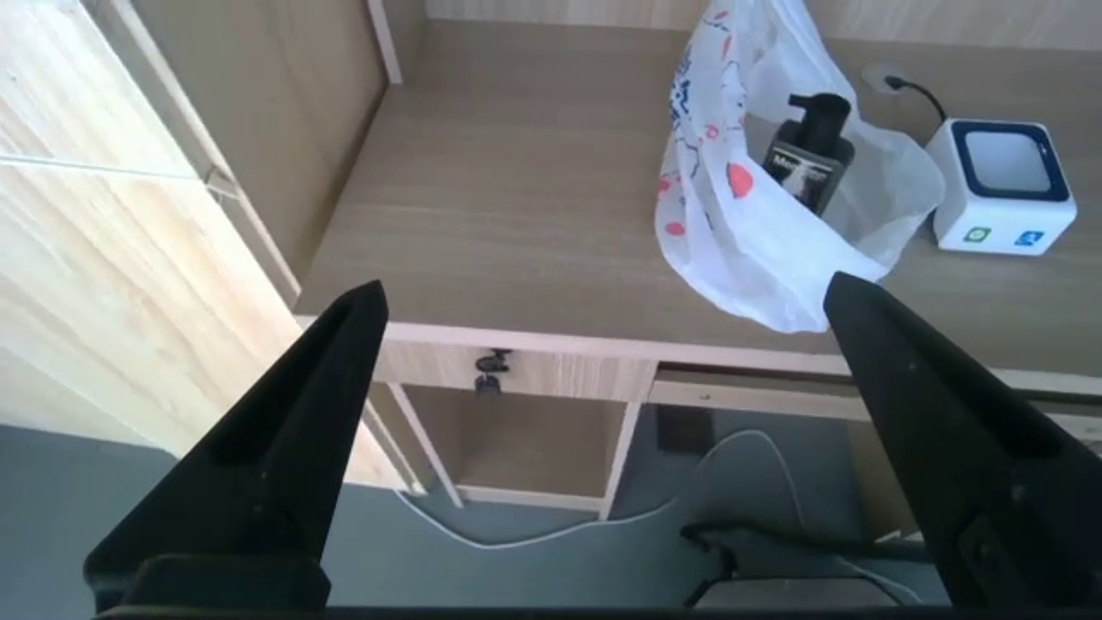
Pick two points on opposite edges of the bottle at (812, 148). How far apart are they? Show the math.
True span: about 6.0 cm
Edges: (776, 133), (849, 164)
Apparent span = sqrt((849 - 776)^2 + (164 - 133)^2) = 79 px
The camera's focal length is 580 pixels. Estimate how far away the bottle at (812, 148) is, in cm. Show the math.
Depth = focal length * true span / apparent span = 580 * 6.0 / 79 = 44.1 cm
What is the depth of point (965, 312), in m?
0.475
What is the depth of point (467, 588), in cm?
99.4
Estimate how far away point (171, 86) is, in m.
0.366
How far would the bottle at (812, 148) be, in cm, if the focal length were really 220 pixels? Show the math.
Depth = focal length * true span / apparent span = 220 * 6.0 / 79 = 16.7 cm
